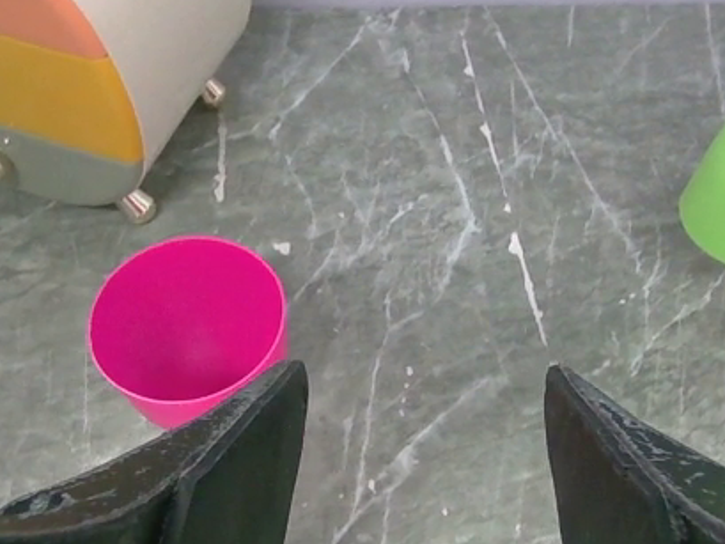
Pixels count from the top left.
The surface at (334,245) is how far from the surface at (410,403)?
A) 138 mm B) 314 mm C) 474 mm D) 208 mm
A
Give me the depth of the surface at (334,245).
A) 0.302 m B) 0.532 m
B
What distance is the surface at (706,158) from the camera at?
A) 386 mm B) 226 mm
A
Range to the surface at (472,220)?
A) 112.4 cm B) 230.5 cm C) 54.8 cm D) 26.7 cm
C
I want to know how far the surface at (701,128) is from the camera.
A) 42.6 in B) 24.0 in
B
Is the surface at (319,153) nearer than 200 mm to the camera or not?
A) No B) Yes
A
